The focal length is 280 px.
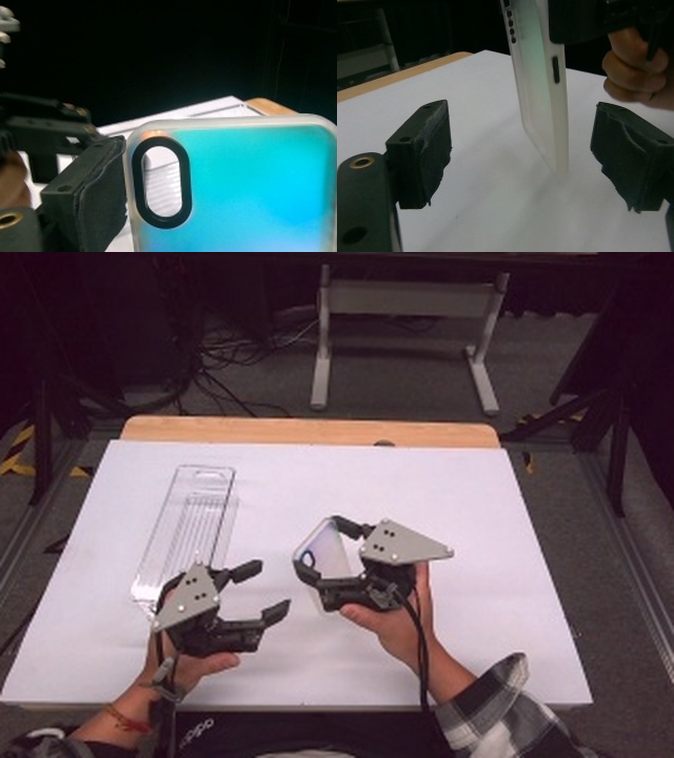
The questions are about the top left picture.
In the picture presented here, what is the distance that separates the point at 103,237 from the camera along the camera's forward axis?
7.5 cm

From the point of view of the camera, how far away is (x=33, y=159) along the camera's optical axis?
195mm

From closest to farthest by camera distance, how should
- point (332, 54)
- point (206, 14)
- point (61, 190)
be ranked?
point (61, 190) → point (206, 14) → point (332, 54)

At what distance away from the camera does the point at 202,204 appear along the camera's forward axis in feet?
0.282

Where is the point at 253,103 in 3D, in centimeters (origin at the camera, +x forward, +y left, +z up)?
(65.5, -20.8, 5.4)

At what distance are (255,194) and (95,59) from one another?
868 millimetres

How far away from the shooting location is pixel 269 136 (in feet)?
0.259

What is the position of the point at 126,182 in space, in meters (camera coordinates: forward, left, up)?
(0.089, 0.013, -0.018)

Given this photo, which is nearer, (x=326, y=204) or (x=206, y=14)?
(x=326, y=204)

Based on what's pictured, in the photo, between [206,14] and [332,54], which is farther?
[332,54]

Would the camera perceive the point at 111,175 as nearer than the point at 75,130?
Yes

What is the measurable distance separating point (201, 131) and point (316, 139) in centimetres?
3.5

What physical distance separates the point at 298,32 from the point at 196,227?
134.3 centimetres

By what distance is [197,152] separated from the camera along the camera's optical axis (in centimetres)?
8.3

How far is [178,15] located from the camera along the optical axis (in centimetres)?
100.6

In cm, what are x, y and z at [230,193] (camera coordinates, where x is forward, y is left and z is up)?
(8.4, -2.0, -2.1)

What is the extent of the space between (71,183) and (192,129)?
0.036 metres

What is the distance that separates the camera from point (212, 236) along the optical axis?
0.286ft

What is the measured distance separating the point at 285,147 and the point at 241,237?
0.033m

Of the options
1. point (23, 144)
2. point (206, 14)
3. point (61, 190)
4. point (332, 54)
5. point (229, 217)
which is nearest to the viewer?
point (61, 190)

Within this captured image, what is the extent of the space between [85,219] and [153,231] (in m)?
0.031

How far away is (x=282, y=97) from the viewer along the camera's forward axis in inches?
60.16

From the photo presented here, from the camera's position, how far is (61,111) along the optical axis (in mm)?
200
